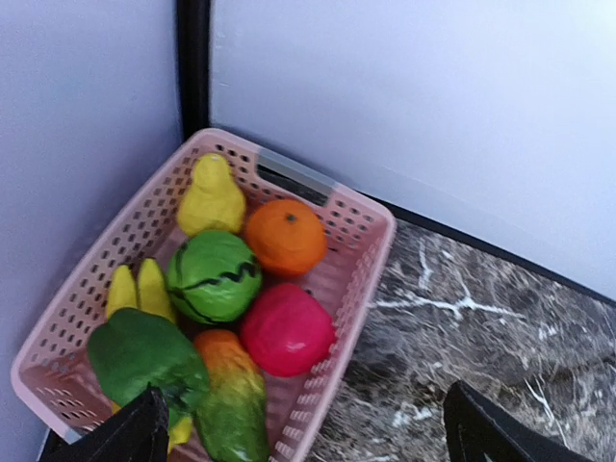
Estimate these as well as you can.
[INFO] sideways alignment to the orange ball (m): left: 0.016
[INFO] sideways alignment to the fruit seen at (287,334) (m): left: 0.012
[INFO] sideways alignment to the pink slotted basket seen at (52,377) (m): left: 0.213
[INFO] EE vertical move in image to aim at the pink slotted basket: down
[INFO] end effector approach offset of the pink slotted basket (m): 0.075
